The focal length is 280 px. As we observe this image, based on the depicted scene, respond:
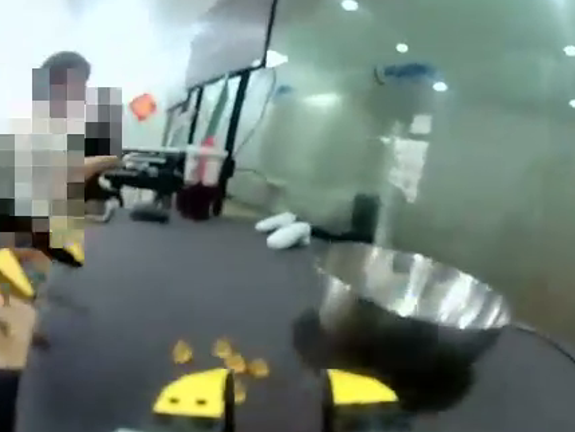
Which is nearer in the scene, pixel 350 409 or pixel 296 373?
pixel 350 409

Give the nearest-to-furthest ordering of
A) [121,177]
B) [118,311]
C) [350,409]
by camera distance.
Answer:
[350,409]
[118,311]
[121,177]

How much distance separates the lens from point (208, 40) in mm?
926

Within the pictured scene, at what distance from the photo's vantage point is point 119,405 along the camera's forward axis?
4.88 inches

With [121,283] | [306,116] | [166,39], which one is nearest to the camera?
[121,283]

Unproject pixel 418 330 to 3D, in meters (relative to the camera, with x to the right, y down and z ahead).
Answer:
(0.080, 0.067, 0.147)

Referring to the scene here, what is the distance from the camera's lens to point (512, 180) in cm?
45.9

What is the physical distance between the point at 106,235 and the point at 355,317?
17.53 inches

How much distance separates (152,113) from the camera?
299.4 centimetres

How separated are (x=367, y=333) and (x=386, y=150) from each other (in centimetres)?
68.7

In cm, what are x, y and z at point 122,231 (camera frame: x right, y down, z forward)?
(-31.3, 2.3, 47.1)

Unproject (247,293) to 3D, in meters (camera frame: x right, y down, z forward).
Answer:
(-0.050, 0.096, 0.341)

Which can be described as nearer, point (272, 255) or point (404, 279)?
point (404, 279)

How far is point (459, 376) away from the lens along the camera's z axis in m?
0.222

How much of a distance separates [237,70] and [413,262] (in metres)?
0.706

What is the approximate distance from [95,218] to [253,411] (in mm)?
543

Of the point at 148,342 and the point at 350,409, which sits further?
the point at 148,342

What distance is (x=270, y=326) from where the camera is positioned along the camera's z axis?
27.3cm

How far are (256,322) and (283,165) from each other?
0.967 m

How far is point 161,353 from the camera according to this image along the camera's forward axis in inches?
7.47

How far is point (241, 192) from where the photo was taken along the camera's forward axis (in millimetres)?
1476

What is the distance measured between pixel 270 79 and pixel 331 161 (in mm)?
685

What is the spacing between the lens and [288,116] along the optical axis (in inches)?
46.31
